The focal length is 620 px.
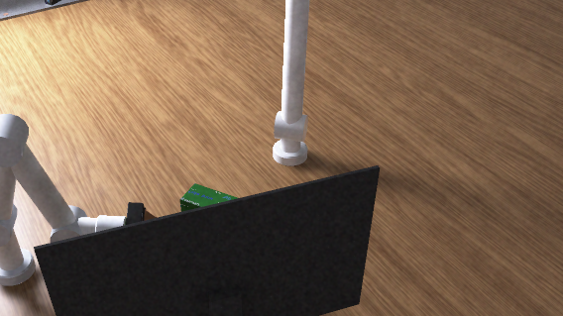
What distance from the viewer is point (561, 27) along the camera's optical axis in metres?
2.594

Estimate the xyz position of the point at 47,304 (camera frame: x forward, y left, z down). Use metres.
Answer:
(1.404, 0.553, 0.346)

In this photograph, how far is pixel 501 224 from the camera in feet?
5.465

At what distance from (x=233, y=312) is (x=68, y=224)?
52.4cm

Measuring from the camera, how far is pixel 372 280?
4.907 feet

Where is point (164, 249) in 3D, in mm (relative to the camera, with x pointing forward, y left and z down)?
(995, 192, 149)

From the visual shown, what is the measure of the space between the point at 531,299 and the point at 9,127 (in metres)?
1.216

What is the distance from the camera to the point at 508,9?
2.729 m

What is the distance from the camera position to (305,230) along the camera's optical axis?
43.14 inches

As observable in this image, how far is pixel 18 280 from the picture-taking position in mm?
1440

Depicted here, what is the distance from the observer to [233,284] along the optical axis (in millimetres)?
1109

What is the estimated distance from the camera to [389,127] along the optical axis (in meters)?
2.018

